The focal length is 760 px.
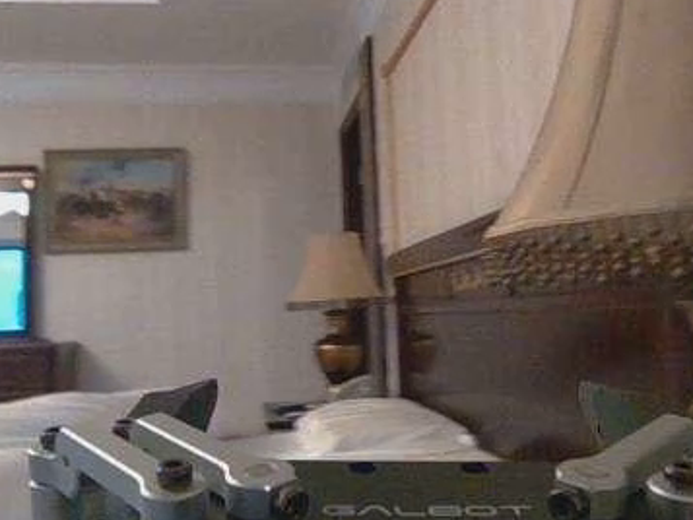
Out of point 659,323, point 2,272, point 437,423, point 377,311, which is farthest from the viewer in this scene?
point 2,272

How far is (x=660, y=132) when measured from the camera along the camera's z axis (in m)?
0.483

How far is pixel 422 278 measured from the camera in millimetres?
2440

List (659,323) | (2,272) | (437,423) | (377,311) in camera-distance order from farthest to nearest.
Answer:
(2,272) > (377,311) > (437,423) > (659,323)

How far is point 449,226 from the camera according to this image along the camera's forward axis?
2.265 m

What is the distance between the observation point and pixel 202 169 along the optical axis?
4493 millimetres

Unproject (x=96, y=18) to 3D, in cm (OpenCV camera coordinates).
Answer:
(-125.4, -121.2, 377.7)

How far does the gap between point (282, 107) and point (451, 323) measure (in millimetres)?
2784

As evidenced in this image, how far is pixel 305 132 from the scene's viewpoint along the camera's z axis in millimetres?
4597

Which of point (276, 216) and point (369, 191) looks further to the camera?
point (276, 216)

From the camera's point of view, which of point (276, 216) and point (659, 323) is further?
point (276, 216)

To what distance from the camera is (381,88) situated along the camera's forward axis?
3275mm

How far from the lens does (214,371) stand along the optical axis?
4375mm

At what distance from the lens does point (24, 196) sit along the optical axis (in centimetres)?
430.4

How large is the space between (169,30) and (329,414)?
2505mm

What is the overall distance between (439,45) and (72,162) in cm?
278.9

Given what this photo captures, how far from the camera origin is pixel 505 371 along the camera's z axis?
1.717 meters

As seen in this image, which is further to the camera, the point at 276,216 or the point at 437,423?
the point at 276,216

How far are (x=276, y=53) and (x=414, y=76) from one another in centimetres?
186.2

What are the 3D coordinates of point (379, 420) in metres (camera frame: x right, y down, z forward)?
(0.092, 0.443, 2.137)

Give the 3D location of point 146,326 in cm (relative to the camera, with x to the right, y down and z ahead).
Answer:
(-113.3, 37.8, 437.3)

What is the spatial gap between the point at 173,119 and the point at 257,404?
5.697 feet

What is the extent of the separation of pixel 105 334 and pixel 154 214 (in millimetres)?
732
